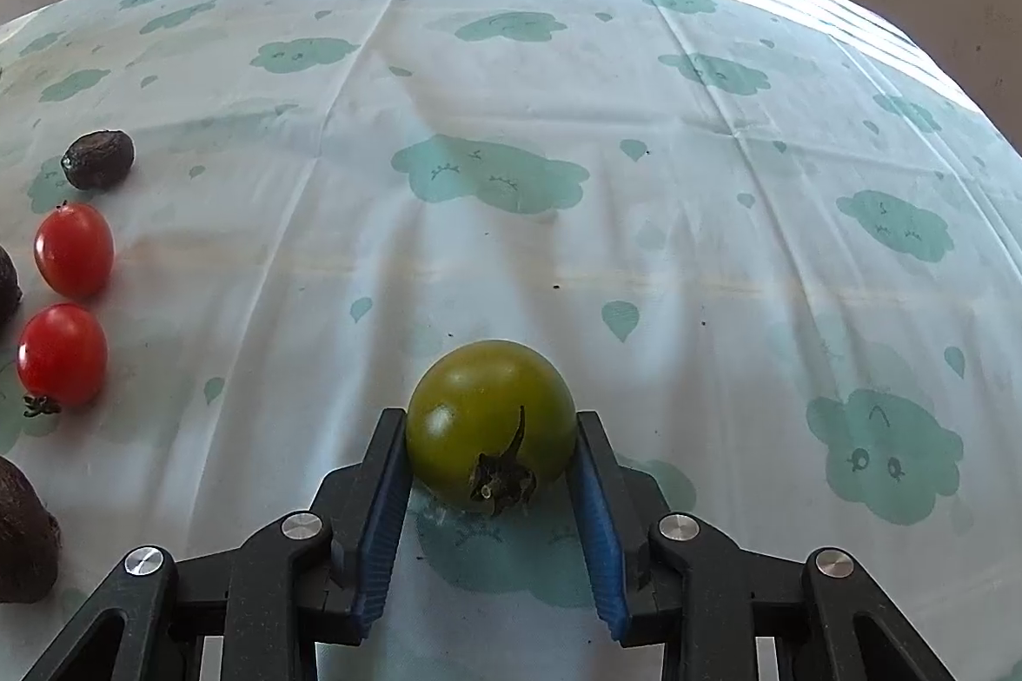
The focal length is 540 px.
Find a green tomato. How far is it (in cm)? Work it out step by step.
Pixel: (491, 413)
Edge pixels: (420, 479), (557, 371)
Apparent size = √((557 - 420)² + (479 - 371)²) = 174 px
Real size ≈ 3.5 cm
Depth = focal length × real size / apparent size = 540 × 3.5 / 174 = 10.9 cm
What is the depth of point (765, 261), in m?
0.170
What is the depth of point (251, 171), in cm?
19.8
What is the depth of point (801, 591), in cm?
6.4
